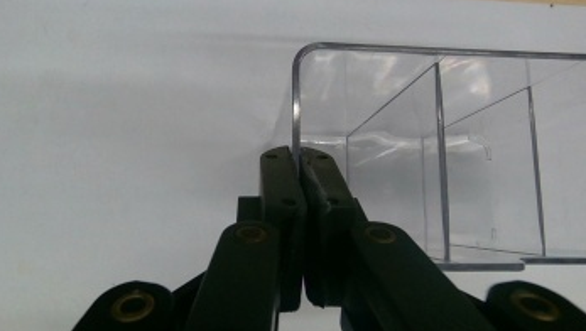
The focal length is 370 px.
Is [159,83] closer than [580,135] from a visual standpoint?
Yes

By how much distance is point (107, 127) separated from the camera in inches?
7.40

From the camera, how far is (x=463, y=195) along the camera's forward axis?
0.754 ft

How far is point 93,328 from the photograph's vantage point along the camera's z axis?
0.051 m

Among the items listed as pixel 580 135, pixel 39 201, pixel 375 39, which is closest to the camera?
pixel 39 201

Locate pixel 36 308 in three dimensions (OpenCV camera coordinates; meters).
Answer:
(-0.127, 0.071, 0.171)

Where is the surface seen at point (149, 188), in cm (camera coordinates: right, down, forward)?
(-7.6, 1.2, 18.9)

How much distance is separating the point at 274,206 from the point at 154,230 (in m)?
0.126

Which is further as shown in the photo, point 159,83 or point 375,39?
point 375,39

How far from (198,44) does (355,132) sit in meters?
0.102

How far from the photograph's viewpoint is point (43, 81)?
0.604 ft

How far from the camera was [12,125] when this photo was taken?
17.9 centimetres

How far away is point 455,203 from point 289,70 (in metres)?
0.128

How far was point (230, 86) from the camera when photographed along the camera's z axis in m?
0.204

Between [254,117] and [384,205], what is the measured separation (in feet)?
0.294

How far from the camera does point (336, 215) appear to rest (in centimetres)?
8.2

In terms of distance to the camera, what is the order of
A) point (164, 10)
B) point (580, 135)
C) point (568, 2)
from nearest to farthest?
point (164, 10) < point (580, 135) < point (568, 2)

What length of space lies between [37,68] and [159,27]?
67 mm

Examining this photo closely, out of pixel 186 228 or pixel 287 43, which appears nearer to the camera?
pixel 186 228

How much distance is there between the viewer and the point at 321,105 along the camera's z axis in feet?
0.700

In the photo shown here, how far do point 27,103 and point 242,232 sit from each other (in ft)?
0.561

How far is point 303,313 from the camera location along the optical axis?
197 millimetres

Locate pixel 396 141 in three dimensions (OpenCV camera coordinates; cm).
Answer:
(6.1, -1.4, 22.2)
